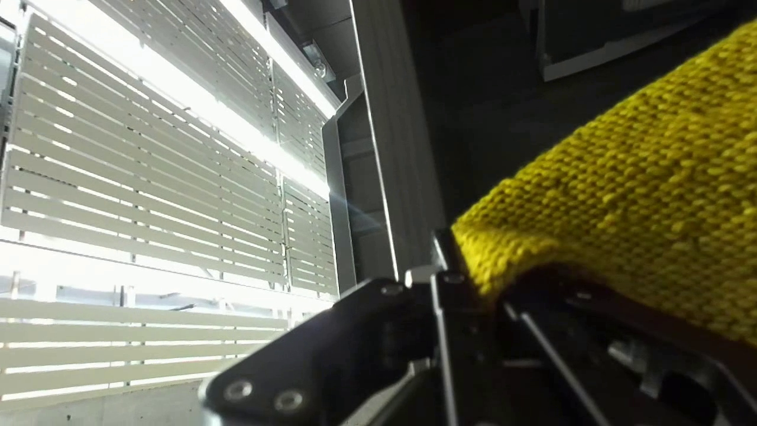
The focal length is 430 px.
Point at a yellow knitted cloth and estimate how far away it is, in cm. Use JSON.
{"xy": [639, 189], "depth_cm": 12.6}
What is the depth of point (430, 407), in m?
0.083
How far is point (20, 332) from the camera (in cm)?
256.9
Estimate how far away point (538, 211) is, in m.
0.138
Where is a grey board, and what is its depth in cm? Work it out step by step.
Location: (405, 136)
Edges: (372, 138), (427, 129)
Size in the image = √((427 − 372)² + (138 − 129)²) = 56 px
Real size ≈ 2.5 cm
Depth = focal length × real size ÷ size in the image = 430 × 2.5 ÷ 56 = 19.2 cm
